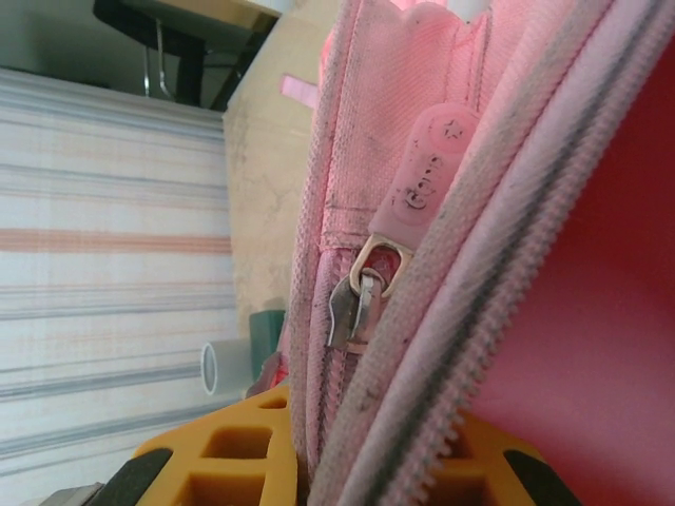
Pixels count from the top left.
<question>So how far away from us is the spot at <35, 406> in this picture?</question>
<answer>57 cm</answer>
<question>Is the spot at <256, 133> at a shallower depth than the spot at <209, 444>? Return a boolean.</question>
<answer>false</answer>
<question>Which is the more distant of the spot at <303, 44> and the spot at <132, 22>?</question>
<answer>the spot at <132, 22></answer>
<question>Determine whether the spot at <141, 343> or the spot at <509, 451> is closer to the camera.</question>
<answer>the spot at <509, 451></answer>
